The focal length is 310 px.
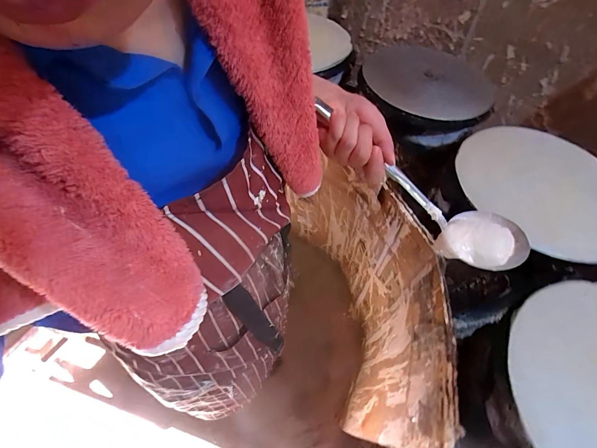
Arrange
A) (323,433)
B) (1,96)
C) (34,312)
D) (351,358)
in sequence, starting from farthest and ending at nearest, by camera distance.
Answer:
(351,358)
(323,433)
(34,312)
(1,96)

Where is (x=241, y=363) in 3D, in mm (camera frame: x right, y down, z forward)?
(-95, 231, 508)

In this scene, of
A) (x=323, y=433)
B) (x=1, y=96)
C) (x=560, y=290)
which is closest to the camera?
(x=1, y=96)

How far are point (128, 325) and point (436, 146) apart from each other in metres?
0.967

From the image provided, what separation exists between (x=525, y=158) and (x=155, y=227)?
0.983 metres

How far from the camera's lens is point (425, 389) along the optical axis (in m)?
0.598

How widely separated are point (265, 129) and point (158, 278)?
15.9cm

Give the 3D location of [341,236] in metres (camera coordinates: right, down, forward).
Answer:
(0.180, 0.054, 1.263)

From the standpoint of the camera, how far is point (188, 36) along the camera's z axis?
0.643ft

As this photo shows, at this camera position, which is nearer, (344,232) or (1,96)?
(1,96)

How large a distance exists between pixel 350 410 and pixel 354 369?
167 millimetres

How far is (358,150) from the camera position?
0.333 meters

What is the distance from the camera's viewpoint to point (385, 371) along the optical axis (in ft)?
3.048

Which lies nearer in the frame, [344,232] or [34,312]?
[34,312]

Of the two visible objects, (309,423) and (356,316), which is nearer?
(309,423)

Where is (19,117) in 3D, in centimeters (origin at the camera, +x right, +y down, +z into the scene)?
(-10.0, -3.8, 10.9)

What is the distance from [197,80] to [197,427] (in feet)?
4.275

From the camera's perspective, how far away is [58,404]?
3.966 feet

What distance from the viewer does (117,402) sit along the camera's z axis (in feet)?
3.882

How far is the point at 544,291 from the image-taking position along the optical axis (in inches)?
22.13

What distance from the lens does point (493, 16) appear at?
145.8 centimetres

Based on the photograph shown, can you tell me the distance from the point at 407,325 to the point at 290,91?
29.42 inches

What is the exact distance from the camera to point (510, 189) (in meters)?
0.850
